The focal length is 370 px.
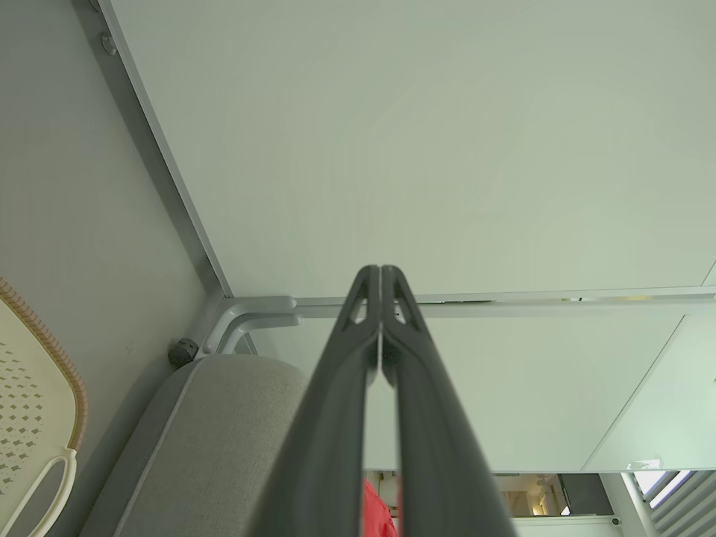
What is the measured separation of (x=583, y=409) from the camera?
1166mm

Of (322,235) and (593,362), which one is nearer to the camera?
(322,235)

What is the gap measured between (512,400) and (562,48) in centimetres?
100.1

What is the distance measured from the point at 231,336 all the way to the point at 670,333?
3.737ft

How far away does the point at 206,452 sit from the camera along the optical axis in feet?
1.887

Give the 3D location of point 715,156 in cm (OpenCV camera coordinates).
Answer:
(64.6, -20.1, 60.9)

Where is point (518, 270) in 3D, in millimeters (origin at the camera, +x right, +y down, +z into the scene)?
(366, 5, 820)

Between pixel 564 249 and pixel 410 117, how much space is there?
1.465ft

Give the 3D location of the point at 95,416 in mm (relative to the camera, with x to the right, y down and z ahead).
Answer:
(-430, 243, 602)

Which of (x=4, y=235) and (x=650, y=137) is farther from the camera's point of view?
(x=650, y=137)

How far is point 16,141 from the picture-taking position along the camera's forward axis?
18.83 inches

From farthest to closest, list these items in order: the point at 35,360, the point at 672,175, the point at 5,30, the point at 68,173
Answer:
the point at 672,175
the point at 68,173
the point at 5,30
the point at 35,360

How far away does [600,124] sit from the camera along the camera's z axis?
0.593m

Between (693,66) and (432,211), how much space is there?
0.475 meters

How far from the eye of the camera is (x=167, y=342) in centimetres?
79.4

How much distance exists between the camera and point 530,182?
0.677 meters

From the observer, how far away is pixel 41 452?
15.32 inches

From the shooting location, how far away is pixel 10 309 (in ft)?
1.123

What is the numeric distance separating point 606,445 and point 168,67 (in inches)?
68.88

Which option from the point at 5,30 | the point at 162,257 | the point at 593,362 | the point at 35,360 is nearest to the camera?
the point at 35,360

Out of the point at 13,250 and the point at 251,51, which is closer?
the point at 13,250

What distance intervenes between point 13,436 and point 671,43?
3.307 ft

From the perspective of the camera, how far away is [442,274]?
2.775ft
